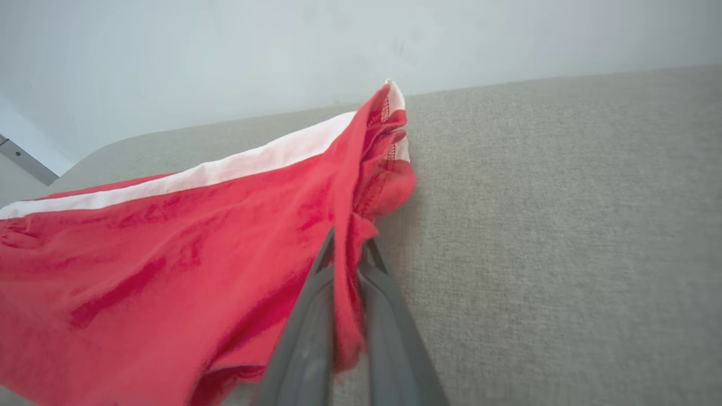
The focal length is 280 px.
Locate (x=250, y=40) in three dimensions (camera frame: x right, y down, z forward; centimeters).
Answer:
(-18.0, -29.7, 43.7)

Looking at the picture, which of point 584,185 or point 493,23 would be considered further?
point 493,23

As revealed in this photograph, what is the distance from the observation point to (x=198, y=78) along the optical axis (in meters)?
0.508

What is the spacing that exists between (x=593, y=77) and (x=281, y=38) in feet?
1.361

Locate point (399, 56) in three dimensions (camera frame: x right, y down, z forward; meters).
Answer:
(0.055, -0.250, 0.405)

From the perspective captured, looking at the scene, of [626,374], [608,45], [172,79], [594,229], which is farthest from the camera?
[172,79]

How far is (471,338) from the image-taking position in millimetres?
121

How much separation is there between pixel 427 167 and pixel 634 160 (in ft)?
0.399

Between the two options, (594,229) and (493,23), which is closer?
(594,229)

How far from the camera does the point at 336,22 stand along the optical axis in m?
0.391

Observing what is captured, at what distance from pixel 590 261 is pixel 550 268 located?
0.018 metres

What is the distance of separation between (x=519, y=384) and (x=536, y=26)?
1.386 ft

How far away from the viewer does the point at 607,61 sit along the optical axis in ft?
1.127

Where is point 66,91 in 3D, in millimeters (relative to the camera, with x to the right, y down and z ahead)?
(-684, -307, 593)

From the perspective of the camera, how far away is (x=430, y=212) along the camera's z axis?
0.172 metres

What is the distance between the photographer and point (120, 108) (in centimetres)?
59.9

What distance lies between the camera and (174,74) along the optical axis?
0.511m

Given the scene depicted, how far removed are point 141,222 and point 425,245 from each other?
9.02 inches

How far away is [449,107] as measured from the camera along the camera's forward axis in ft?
0.832

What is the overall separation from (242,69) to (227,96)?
7.3 cm

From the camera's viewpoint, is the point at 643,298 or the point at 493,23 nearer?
the point at 643,298

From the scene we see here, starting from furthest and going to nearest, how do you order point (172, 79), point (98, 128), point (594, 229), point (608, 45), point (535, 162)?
point (98, 128) > point (172, 79) > point (608, 45) > point (535, 162) > point (594, 229)

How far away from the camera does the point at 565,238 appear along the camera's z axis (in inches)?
5.38
